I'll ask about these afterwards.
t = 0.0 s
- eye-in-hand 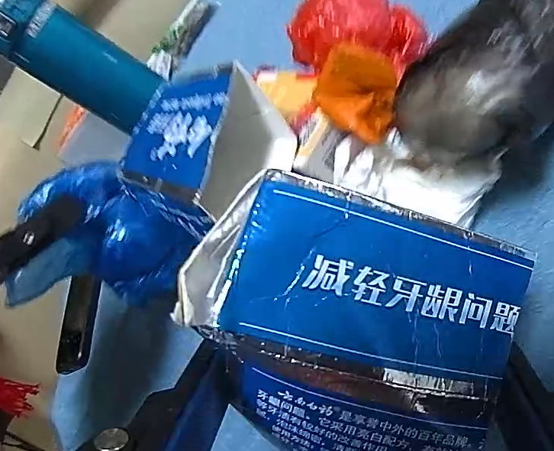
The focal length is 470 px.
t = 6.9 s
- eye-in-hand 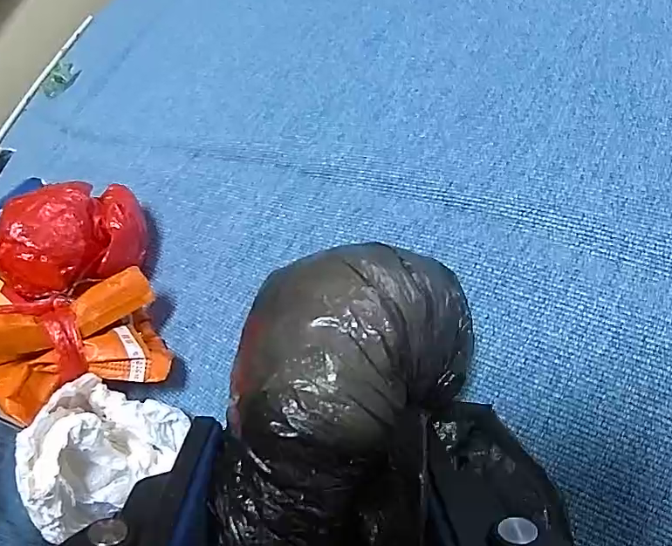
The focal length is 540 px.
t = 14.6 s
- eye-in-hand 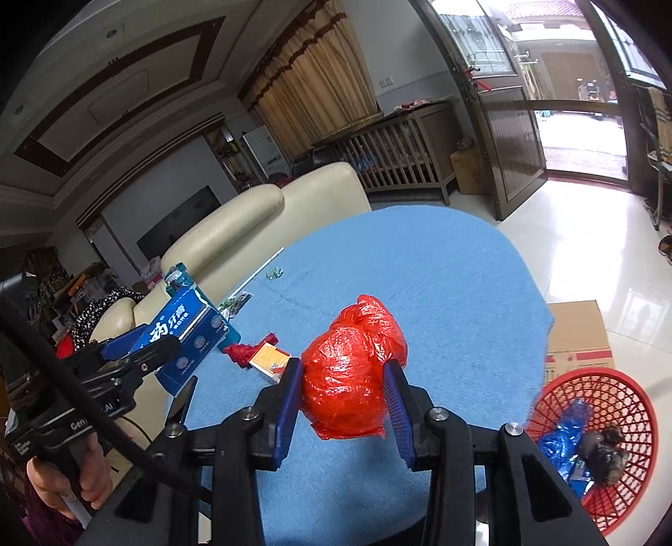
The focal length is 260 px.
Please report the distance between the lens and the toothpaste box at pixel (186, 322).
about 6.8 in
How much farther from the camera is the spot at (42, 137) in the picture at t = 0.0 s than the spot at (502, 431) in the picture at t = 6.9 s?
23.7 in
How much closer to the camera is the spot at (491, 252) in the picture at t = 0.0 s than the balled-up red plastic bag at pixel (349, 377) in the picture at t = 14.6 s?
0.8 in
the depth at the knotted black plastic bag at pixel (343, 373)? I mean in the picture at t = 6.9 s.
about 3.7 in
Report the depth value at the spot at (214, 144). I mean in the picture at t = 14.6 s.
about 145.8 in
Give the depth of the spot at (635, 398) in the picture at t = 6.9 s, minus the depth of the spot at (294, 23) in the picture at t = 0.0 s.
-3.6 in
